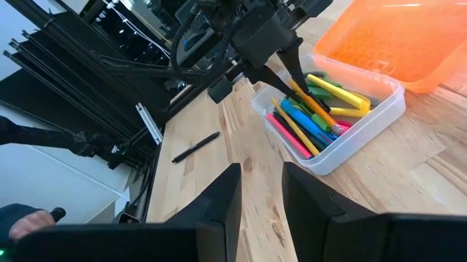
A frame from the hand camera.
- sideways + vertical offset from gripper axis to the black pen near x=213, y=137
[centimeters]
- left 6 centimeters, then down 13 centimeters
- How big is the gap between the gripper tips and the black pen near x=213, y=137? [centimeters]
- 40 centimeters
